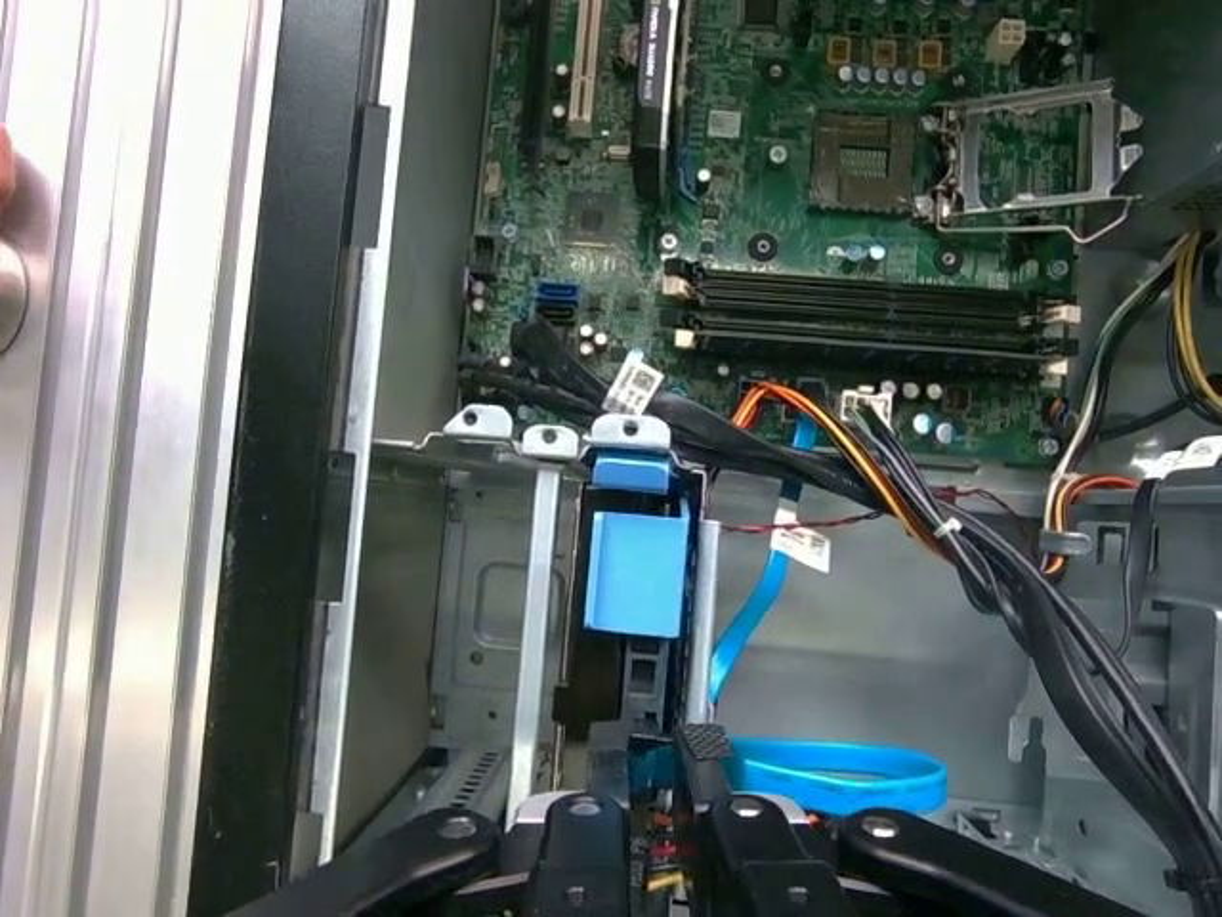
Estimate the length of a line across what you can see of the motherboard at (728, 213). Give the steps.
Actual size: about 23.9 cm
Endpoints: (480, 198), (1069, 235)
Apparent size = sqrt((1069 - 480)^2 + (235 - 198)^2) = 590 px
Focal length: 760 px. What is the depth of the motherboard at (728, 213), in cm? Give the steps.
Distance from the camera = focal length * actual size / apparent size = 760 * 23.9 / 590 = 30.8 cm
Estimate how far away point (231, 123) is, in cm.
34.8
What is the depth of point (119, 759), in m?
0.335
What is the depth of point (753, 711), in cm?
32.0
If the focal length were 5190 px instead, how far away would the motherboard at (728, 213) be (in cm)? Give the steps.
Distance from the camera = focal length * actual size / apparent size = 5190 * 23.9 / 590 = 210.2 cm
